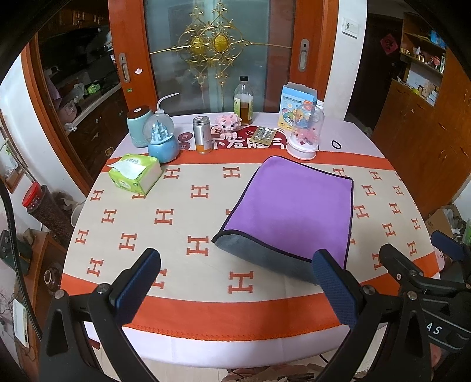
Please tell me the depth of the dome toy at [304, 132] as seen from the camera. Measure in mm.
about 484 mm

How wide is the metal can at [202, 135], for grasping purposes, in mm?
about 54 mm

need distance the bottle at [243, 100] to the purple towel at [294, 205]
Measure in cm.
about 42.0 cm

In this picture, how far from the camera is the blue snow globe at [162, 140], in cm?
about 48.1 cm

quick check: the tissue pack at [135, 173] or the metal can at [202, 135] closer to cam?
the tissue pack

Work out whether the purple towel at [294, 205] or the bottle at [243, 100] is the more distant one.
the bottle

